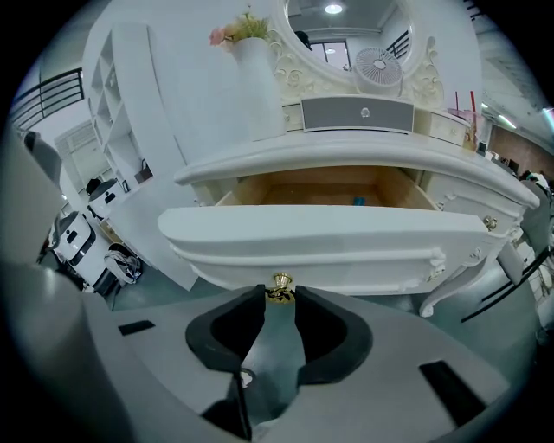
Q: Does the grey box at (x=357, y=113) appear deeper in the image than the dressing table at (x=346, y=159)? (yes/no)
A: yes
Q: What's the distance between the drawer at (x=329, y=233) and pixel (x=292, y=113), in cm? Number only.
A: 40.9
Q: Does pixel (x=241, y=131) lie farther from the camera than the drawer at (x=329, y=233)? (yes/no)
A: yes
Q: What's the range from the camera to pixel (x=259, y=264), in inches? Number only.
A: 4.5
